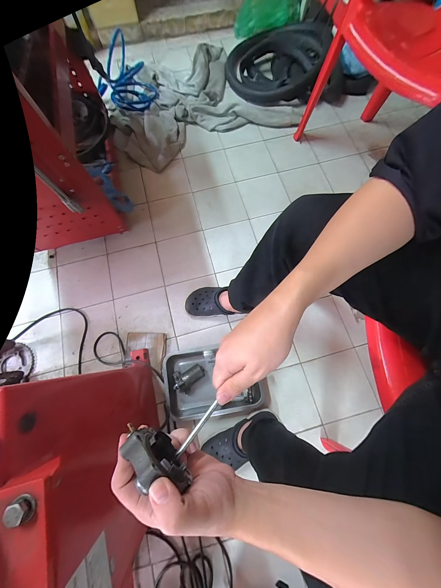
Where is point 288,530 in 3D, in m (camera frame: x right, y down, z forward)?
(0.060, 0.209, 0.191)

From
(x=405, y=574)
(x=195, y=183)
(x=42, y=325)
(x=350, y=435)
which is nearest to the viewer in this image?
(x=405, y=574)

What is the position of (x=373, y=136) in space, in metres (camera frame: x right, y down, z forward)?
(0.747, -0.766, 1.054)

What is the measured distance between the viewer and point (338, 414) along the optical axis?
712mm

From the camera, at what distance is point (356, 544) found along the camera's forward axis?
0.186 m

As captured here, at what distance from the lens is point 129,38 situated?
1.351 meters

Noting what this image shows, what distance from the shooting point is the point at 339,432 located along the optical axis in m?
0.699

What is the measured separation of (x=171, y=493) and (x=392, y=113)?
1.663 metres

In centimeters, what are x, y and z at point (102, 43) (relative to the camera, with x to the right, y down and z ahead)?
(-76.1, -162.0, 140.0)

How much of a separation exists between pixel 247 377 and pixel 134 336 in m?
0.676

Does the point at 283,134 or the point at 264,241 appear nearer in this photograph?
the point at 264,241

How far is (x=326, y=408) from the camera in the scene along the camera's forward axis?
0.717 metres

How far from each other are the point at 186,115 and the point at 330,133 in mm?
725

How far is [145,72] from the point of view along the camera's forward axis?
1178 millimetres

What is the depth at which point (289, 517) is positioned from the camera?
0.652 feet

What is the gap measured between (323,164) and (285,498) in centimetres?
122.8

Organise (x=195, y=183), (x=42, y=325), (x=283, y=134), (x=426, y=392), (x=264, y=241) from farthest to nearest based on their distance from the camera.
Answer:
1. (x=283, y=134)
2. (x=195, y=183)
3. (x=42, y=325)
4. (x=264, y=241)
5. (x=426, y=392)

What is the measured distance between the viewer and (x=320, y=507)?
0.209 metres

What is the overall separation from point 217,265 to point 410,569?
31.02 inches

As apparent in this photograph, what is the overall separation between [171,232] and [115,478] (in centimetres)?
83.8

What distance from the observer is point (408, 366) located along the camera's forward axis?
1.260 ft

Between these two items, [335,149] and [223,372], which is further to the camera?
[335,149]

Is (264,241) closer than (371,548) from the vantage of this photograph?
No
